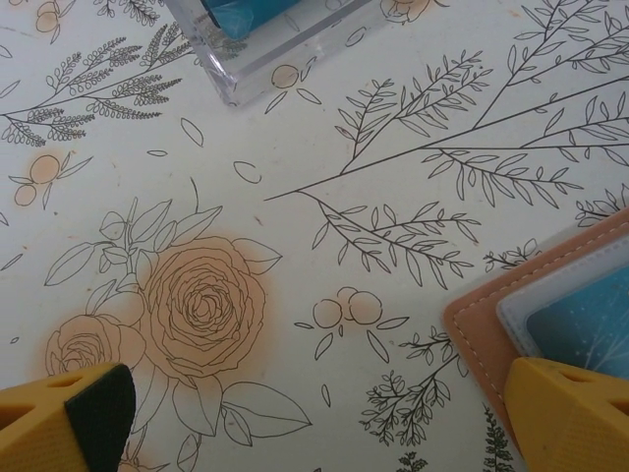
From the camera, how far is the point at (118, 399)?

8.9 cm

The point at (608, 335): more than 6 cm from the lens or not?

Yes

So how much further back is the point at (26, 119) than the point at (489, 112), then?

2.9 cm

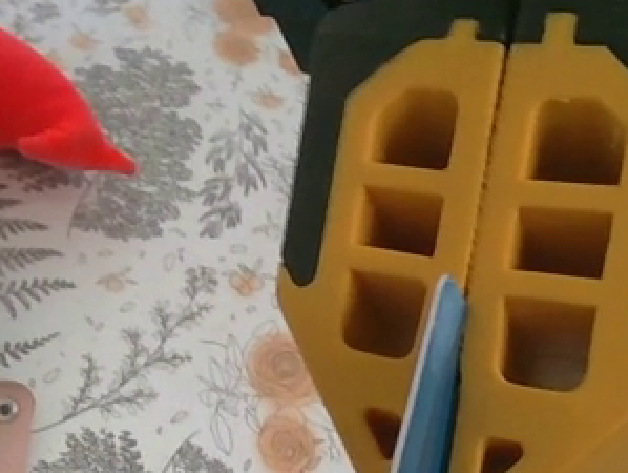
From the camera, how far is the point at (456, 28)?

10.8 cm

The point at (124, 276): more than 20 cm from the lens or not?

Yes

